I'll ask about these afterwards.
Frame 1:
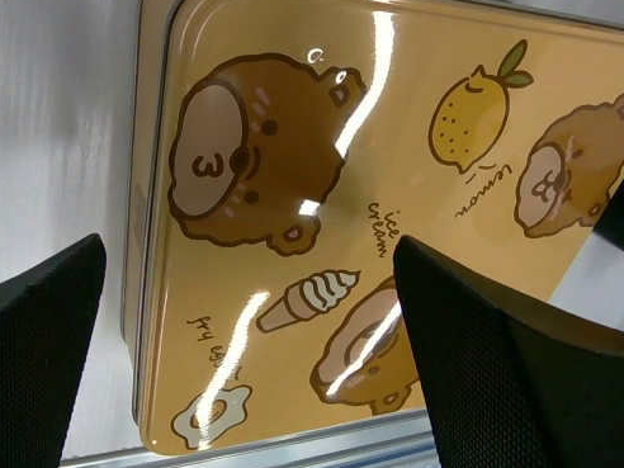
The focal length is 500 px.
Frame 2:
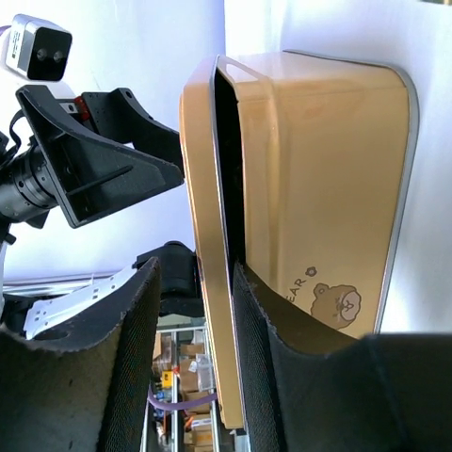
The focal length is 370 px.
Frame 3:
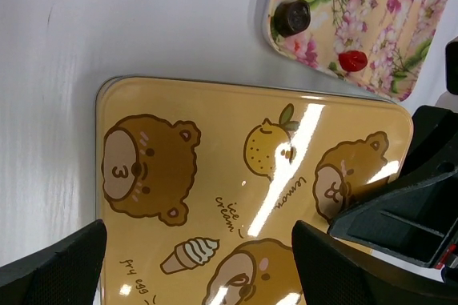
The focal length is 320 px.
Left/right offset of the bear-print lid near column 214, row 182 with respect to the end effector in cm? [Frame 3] 0.8 cm to the right, more or less.
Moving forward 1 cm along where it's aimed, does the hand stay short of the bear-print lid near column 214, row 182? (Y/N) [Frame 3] Y.
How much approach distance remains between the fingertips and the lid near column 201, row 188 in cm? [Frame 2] 1.0 cm.
